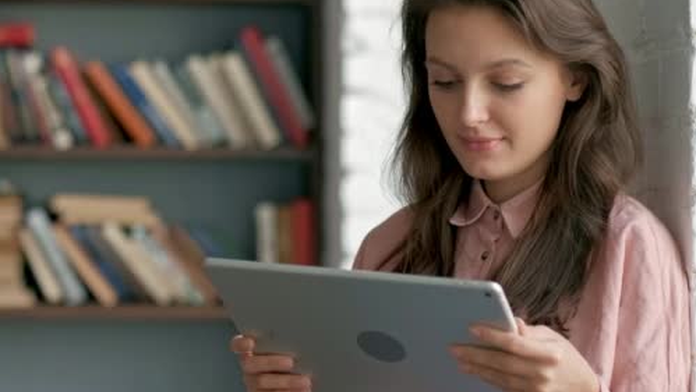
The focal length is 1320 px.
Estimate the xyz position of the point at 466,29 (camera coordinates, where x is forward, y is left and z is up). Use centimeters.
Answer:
(130, -12, 16)

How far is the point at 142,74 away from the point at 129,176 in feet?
1.02

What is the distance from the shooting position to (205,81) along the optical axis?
339 centimetres

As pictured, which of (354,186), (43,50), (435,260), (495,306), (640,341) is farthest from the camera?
(43,50)

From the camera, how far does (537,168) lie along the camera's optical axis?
4.56 feet

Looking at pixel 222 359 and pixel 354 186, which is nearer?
pixel 354 186

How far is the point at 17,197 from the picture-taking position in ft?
10.9

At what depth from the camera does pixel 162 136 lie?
11.1ft

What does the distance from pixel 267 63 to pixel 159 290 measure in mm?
648

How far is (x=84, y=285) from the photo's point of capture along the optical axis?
3.38 metres

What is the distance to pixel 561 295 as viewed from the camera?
131 centimetres

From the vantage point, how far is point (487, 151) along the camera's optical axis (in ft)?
4.29

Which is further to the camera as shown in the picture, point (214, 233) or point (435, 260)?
point (214, 233)

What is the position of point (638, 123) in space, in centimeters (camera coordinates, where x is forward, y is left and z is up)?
(139, -30, 8)

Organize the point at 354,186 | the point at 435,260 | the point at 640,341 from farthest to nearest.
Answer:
1. the point at 354,186
2. the point at 435,260
3. the point at 640,341

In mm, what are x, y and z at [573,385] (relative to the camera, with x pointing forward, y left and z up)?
(1135, -193, -162)

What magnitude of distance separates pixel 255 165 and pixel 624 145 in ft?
7.55

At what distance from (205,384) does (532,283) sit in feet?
7.85

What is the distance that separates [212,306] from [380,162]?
76 centimetres

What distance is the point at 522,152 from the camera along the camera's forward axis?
1318mm

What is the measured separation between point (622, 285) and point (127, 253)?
2231 millimetres

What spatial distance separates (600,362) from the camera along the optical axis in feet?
4.08

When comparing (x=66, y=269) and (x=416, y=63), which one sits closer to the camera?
(x=416, y=63)
